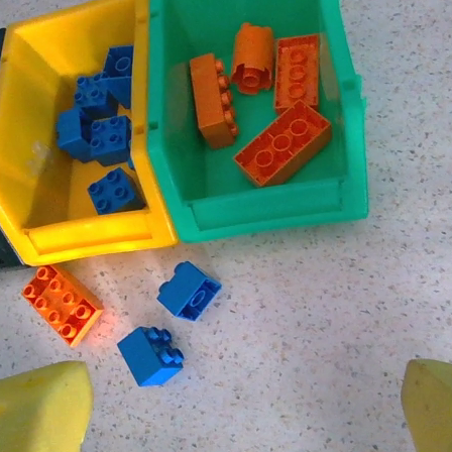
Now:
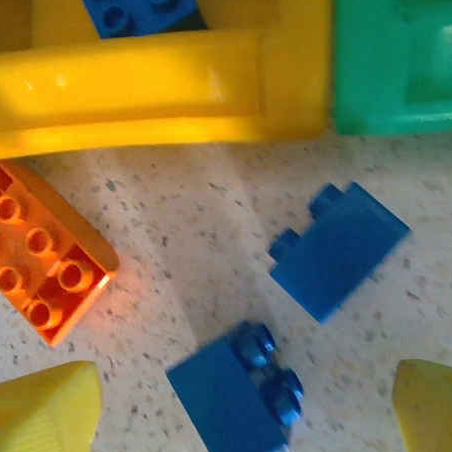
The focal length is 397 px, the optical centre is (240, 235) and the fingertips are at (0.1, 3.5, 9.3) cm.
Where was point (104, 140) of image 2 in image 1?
[96, 252]
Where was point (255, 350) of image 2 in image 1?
[153, 333]
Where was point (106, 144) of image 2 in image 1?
[97, 254]
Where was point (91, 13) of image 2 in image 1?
[93, 201]
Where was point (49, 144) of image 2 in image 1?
[73, 256]
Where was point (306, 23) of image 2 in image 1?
[157, 209]
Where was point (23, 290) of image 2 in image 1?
[59, 321]
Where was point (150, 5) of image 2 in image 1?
[116, 197]
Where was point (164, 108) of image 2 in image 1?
[117, 238]
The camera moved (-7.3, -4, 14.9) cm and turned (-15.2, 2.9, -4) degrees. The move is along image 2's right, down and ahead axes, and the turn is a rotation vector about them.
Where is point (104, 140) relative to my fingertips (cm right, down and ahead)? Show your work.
In image 1: (96, 252)
Lens distortion: small
Corrected for the turn = (96, 252) rotated by (15.2, -2.9, 4) degrees = (71, 133)
Parallax in x = 71 - 104 = -33 px
Pixels from centre = 71 - 240 = -169 px
Depth = (focal length · move right - pixels from centre · move ahead) / parallax = (397 · (-7.3) - (-169) · 14.9) / (-33) = (-2898.1 - (-2518.1)) / (-33) = -380 / (-33) = 11.5 cm
Right of the camera = (x - centre x) · depth / focal length = (104 - 240) · 11.5 / 397 = -3.9 cm
Down from the camera = (y - centre y) · depth / focal length = (140 - 235) · 11.5 / 397 = -2.8 cm
From the fingertips = (right, down, depth) - fingertips = (-3.9, -2.8, 11.5) - (0.1, 3.5, 9.3) = (-4.0, -6.3, 2.2) cm
Would the fingertips close on that exact spot? no
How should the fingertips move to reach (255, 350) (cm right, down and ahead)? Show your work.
In image 1: (153, 333)
Lens distortion: small
Corrected for the turn = (153, 333) rotated by (15.2, -2.9, 4) degrees = (131, 219)
Parallax in y = 219 - 350 = -131 px
Pixels from centre = 219 - 235 = -16 px
Depth = (focal length · move down - pixels from centre · move ahead) / parallax = (397 · (-4) - (-16) · 14.9) / (-131) = (-1588 - (-238.4)) / (-131) = -1349.6 / (-131) = 10.3 cm
Right of the camera = (x - centre x) · depth / focal length = (255 - 240) · 10.3 / 397 = 0.4 cm
Down from the camera = (y - centre y) · depth / focal length = (350 - 235) · 10.3 / 397 = 3.0 cm
From the fingertips = (right, down, depth) - fingertips = (0.4, 3.0, 10.3) - (0.1, 3.5, 9.3) = (0.3, -0.5, 1.0) cm
Would the fingertips close on that exact spot? maybe
